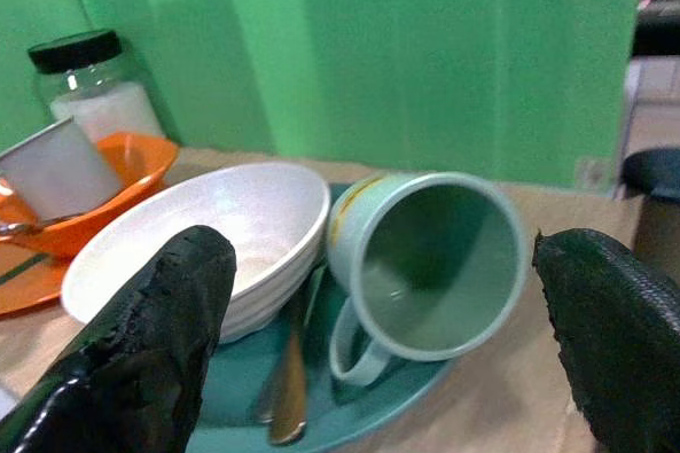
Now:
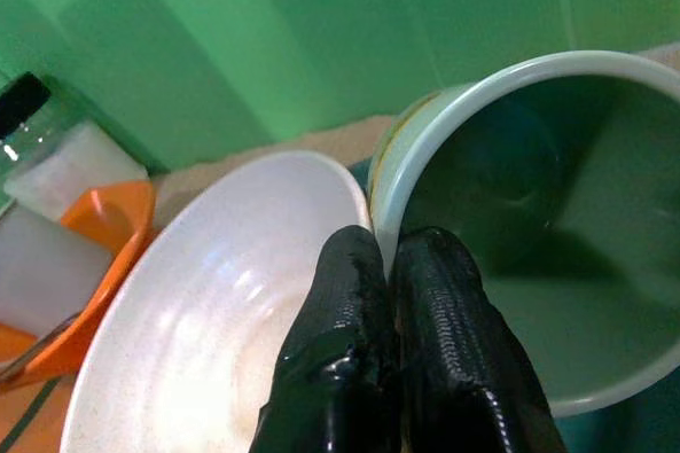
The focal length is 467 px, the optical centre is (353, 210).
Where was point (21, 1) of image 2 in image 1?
out of view
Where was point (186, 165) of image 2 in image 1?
[199, 146]
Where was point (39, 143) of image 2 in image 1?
[96, 84]
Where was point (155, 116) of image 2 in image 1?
[193, 100]
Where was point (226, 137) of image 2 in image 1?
[241, 136]
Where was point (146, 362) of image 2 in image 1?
[135, 254]
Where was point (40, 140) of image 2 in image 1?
[99, 82]
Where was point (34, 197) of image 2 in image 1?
[73, 122]
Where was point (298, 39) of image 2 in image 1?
[322, 89]
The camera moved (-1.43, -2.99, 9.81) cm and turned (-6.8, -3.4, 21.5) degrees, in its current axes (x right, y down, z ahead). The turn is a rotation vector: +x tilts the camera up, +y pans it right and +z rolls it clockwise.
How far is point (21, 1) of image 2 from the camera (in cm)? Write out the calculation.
In image 1: out of view, so can't triangulate
Depth by eye ≈ 37.0 cm
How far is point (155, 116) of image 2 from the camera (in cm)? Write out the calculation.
In image 1: (193, 100)
Lens distortion: small
Without the rotation = (193, 100) rotated by (6.8, 3.4, -21.5) degrees = (180, 107)
Shift in x = 180 − 155 = 25 px
Pixels from centre = 180 − 353 = -173 px
Depth = (focal length × move right − pixels from centre × move ahead) / shift = (467 × (-1.43) − (-173) × 9.81) / 25 = (-667.81 − (-1697.13)) / 25 = 1029.32 / 25 = 41.2 cm
